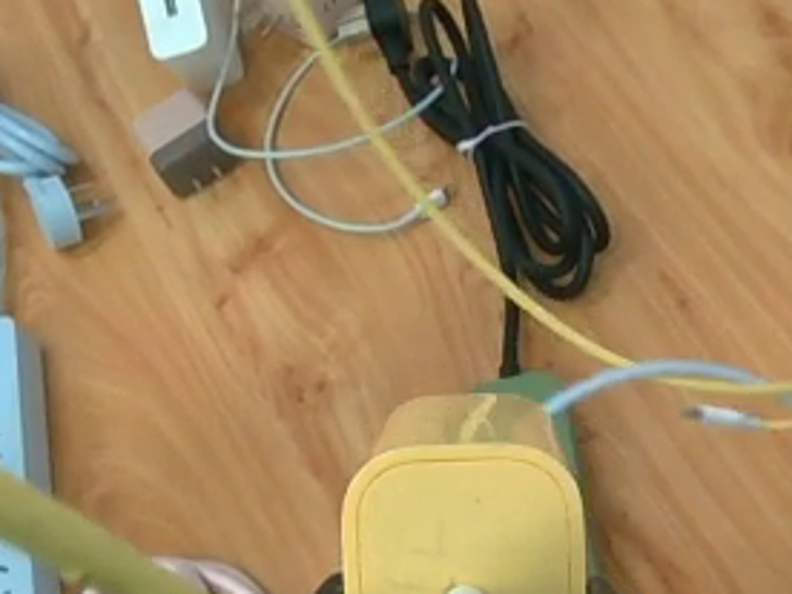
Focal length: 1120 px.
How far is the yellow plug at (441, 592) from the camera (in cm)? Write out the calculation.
Real size ≈ 2.7 cm
Endpoints: (345, 592), (583, 592)
Apparent size = 583 - 345 = 238 px
Depth = focal length * real size / apparent size = 1120 * 2.7 / 238 = 12.7 cm
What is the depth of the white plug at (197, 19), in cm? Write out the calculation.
Real size ≈ 4.5 cm
Endpoints: (147, 32), (231, 12)
Apparent size = sqrt((231 - 147)^2 + (32 - 12)^2) = 86 px
Depth = focal length * real size / apparent size = 1120 * 4.5 / 86 = 58.6 cm
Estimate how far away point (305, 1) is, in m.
0.58
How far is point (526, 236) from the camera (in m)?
0.53
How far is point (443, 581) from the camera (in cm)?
12.7
